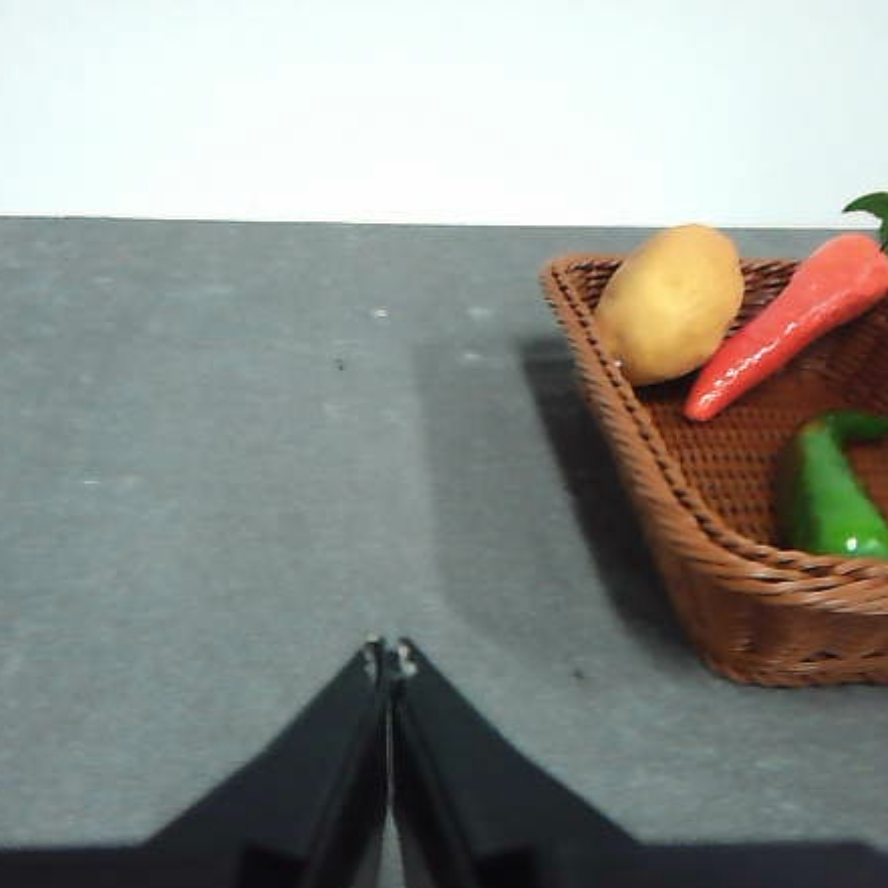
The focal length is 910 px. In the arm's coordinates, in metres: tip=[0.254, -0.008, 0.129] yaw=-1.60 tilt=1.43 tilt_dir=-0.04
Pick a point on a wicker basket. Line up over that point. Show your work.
Wicker basket: pixel (774, 615)
Spot straight below the gripper: below the image
Gap right in the image ≈ 0.119 m
Gap up in the image ≈ 0.118 m
Image right, in the arm's axes = (cos(yaw), sin(yaw)) = (cos(-1.60), sin(-1.60)) = (-0.029, -1.000)
Image up, in the arm's axes = (-sin(yaw), cos(yaw)) = (1.000, -0.029)
Move = gap right · image right + gap up · image up = 0.119 · (-0.029, -1.000) + 0.118 · (1.000, -0.029) = (0.115, -0.122) m
New position = tip + move = (0.254, -0.008) + (0.115, -0.122) = (0.369, -0.130) m
Distance to move = √(0.115² + (-0.122)²) = 0.168 m
Already lined up (within 0.02 m)? 0.168 ≥ 0.02, so no
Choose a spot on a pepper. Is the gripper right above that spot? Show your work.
Pepper: pixel (828, 514)
Spot straight below the gripper: below the image
Gap right in the image ≈ 0.161 m
Gap up in the image ≈ 0.178 m
Image right, in the arm's axes = (cos(yaw), sin(yaw)) = (cos(-1.60), sin(-1.60)) = (-0.029, -1.000)
Image up, in the arm's axes = (-sin(yaw), cos(yaw)) = (1.000, -0.029)
Move = gap right · image right + gap up · image up = 0.161 · (-0.029, -1.000) + 0.178 · (1.000, -0.029) = (0.173, -0.166) m
New position = tip + move = (0.254, -0.008) + (0.173, -0.166) = (0.427, -0.174) m
Distance to move = √(0.173² + (-0.166)²) = 0.240 m
Lined up (within 0.02 m)? 0.240 ≥ 0.02, so no
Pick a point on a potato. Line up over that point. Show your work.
Potato: pixel (671, 301)
Spot straight below the gripper: below the image
Gap right in the image ≈ 0.133 m
Gap up in the image ≈ 0.309 m
Image right, in the arm's axes = (cos(yaw), sin(yaw)) = (cos(-1.60), sin(-1.60)) = (-0.029, -1.000)
Image up, in the arm's axes = (-sin(yaw), cos(yaw)) = (1.000, -0.029)
Move = gap right · image right + gap up · image up = 0.133 · (-0.029, -1.000) + 0.309 · (1.000, -0.029) = (0.305, -0.142) m
New position = tip + move = (0.254, -0.008) + (0.305, -0.142) = (0.559, -0.150) m
Distance to move = √(0.305² + (-0.142)²) = 0.336 m
Already lined up (within 0.02 m)? 0.336 ≥ 0.02, so no
